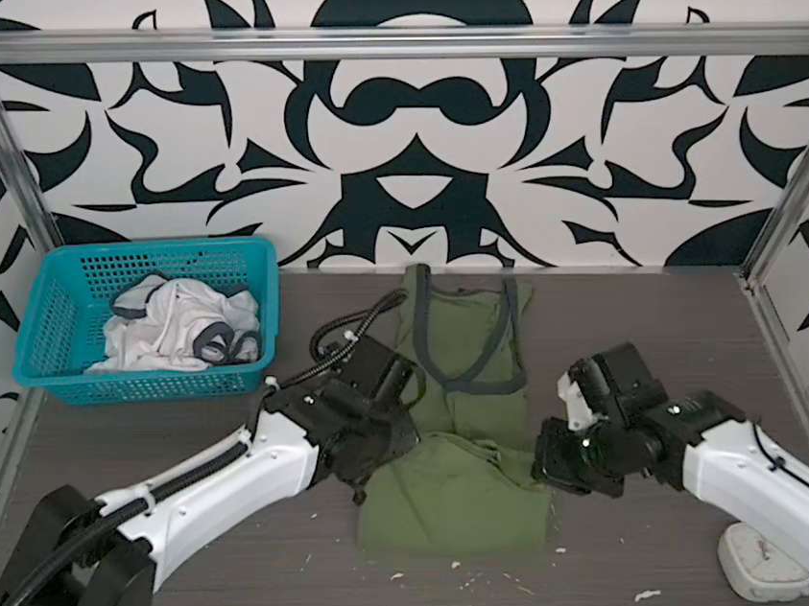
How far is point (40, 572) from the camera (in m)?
0.414
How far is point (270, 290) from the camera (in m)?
1.073
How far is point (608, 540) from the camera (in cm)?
93.6
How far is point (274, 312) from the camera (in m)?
1.042
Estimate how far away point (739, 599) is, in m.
0.875
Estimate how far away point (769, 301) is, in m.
1.260
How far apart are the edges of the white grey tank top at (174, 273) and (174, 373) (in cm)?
13.8
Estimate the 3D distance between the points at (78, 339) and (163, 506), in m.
0.730
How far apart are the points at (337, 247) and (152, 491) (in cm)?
80.4
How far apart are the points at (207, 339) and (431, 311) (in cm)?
37.9
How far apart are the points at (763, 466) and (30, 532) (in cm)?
52.1
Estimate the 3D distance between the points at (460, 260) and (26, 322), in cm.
68.9
